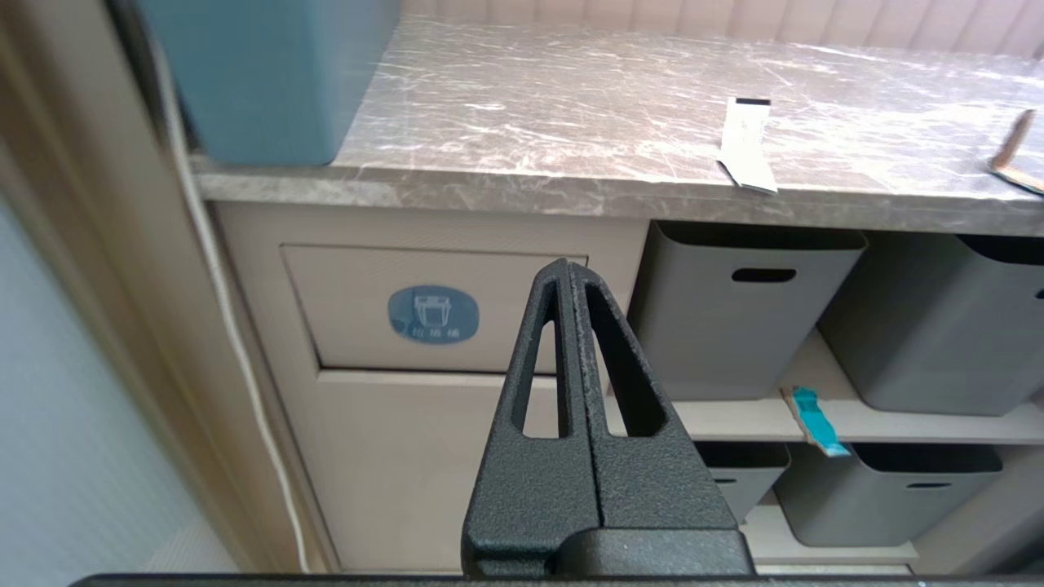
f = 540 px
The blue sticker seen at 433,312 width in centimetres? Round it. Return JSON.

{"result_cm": 10}

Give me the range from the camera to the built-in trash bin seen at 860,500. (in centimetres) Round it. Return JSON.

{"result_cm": 93}

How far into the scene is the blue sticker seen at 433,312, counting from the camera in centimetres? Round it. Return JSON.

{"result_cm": 60}

